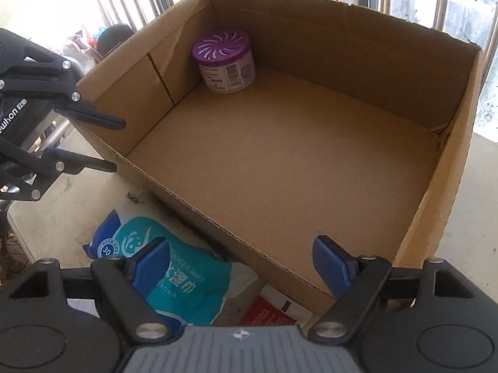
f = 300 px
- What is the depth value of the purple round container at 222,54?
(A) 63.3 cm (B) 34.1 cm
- (B) 34.1 cm
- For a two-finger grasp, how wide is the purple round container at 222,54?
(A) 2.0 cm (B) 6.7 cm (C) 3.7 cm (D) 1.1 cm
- (B) 6.7 cm
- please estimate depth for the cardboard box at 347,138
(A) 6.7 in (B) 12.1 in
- (B) 12.1 in
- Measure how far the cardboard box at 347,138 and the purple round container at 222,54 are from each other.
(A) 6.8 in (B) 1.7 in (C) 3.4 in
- (A) 6.8 in
